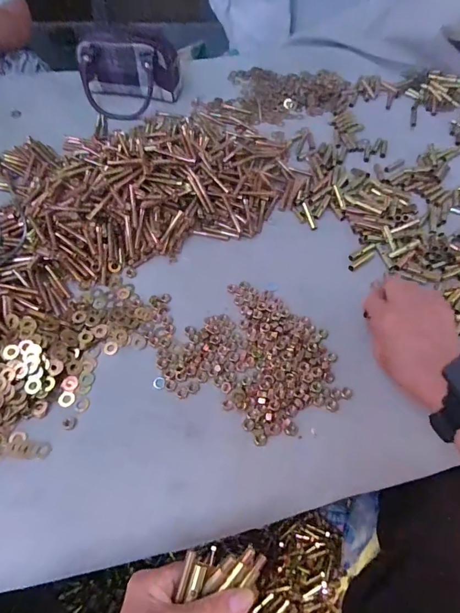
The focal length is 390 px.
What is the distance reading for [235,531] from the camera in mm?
408

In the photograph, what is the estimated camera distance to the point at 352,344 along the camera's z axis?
460 mm

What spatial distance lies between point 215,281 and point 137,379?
165mm

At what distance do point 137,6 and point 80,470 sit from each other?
5.825 feet

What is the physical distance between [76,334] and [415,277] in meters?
0.443

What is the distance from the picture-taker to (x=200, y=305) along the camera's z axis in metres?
0.493

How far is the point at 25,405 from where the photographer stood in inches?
16.04

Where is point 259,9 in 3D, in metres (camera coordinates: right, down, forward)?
(0.113, -1.117, 1.448)

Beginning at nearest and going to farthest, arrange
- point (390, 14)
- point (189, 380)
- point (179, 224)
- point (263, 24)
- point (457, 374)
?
point (457, 374) → point (189, 380) → point (179, 224) → point (390, 14) → point (263, 24)

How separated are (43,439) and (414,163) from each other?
2.278ft

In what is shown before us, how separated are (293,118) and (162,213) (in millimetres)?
368

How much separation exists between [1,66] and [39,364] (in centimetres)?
81.8

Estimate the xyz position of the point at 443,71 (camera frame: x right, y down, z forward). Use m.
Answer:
(0.450, -0.495, 0.811)

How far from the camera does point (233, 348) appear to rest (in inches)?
17.98

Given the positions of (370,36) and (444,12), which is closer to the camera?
(444,12)

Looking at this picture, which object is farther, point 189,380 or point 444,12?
point 444,12

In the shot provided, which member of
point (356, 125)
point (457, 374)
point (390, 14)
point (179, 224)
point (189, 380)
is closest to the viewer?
point (457, 374)

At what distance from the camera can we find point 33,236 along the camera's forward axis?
509 mm

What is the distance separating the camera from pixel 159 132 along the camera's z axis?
615 millimetres

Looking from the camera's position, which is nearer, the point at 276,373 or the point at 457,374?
the point at 457,374

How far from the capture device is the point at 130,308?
0.490 m

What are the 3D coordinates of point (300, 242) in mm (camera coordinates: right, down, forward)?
(103, -94, 564)

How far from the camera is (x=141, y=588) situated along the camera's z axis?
0.922 feet
